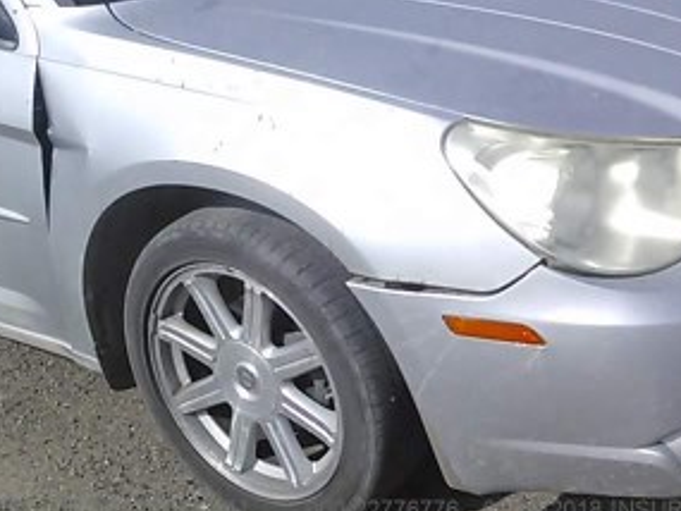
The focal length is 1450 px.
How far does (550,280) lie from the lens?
2669 millimetres

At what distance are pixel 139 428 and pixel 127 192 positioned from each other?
34.4 inches

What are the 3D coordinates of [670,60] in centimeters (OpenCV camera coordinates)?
(67, -40, 298)

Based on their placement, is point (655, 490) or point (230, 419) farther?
point (230, 419)

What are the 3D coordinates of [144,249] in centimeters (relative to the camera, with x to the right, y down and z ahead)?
(-44, -1, 326)

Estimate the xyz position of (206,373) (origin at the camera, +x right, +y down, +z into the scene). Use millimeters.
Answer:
(-311, 274, 3355)

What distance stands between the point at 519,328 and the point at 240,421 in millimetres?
813

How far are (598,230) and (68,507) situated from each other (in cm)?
152

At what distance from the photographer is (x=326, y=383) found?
121 inches

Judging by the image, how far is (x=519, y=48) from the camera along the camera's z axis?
300 centimetres

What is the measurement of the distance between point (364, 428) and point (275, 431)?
0.29m

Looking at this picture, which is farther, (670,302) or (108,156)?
(108,156)

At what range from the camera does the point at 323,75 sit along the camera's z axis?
2.92m

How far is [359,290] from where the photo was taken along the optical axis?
284 cm

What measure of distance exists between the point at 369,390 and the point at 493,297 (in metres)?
0.37

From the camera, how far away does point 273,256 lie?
2949 millimetres

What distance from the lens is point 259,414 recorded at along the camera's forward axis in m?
3.18

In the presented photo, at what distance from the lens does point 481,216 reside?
106 inches

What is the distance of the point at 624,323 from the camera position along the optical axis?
2.63 m

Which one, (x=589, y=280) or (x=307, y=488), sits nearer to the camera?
(x=589, y=280)

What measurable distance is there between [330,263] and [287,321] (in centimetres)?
26
